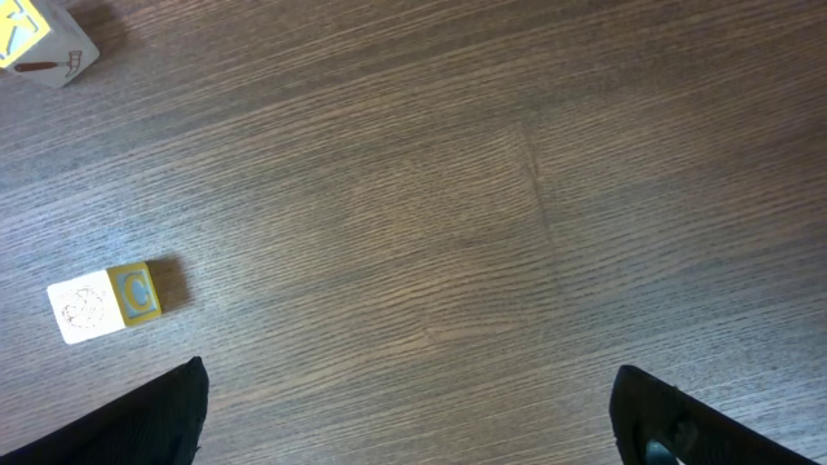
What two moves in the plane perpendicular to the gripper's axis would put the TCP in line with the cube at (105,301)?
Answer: The gripper should go 14.3 centimetres to the left and 3.9 centimetres down.
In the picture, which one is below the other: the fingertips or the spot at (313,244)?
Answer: In the picture, the fingertips are below the spot at (313,244).
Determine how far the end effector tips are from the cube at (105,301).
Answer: That's about 17.3 centimetres.
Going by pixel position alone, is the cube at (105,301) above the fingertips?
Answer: Yes.
